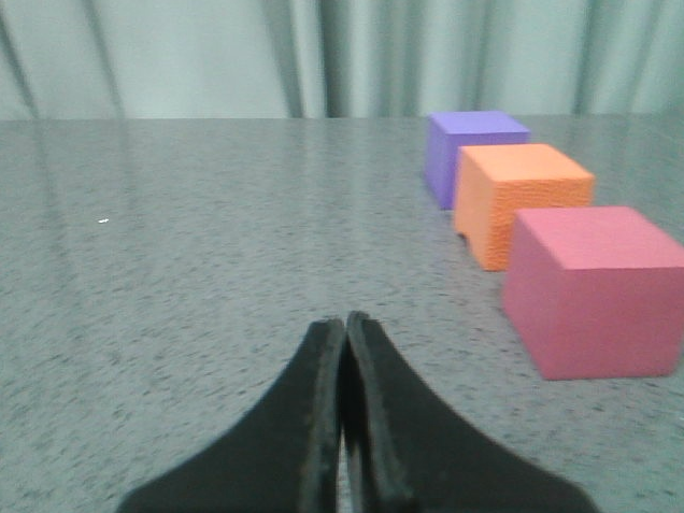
(1) Give me the range from the camera to the spot at (x=261, y=388). Report lengths in cm. Reply in plain English.
Solution: The range from the camera to the spot at (x=261, y=388) is 23.6 cm.
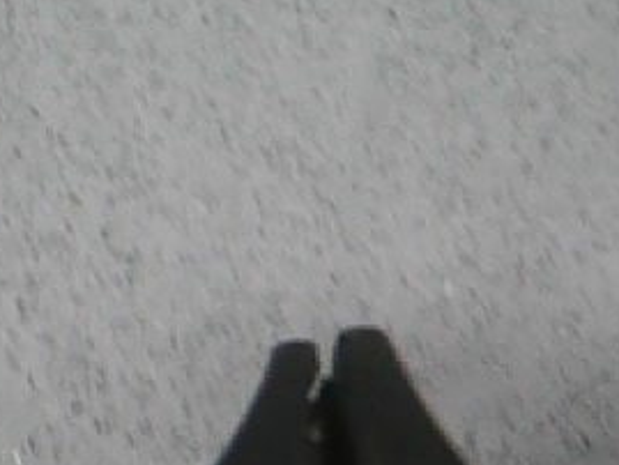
(2) Give me the range from the camera to the spot at (x=468, y=263). Report lengths in cm. Reply in plain English.
Solution: The range from the camera to the spot at (x=468, y=263) is 33.0 cm.
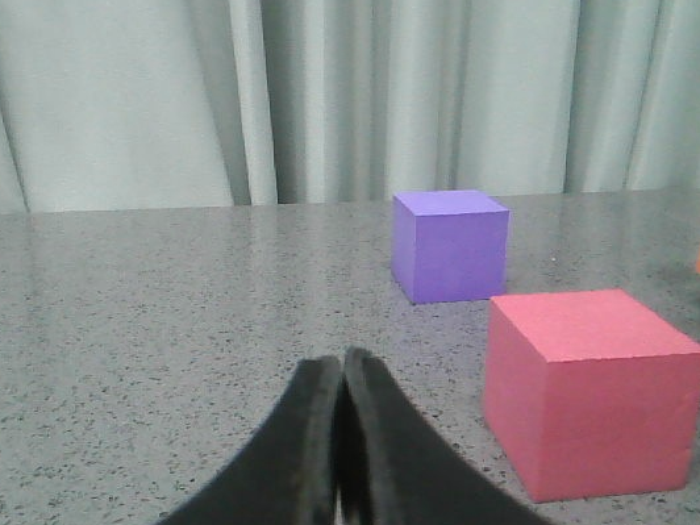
(3) Give me the range from the camera to the spot at (x=646, y=499). Report lengths in cm. Reply in plain English.
Solution: The range from the camera to the spot at (x=646, y=499) is 24.5 cm.
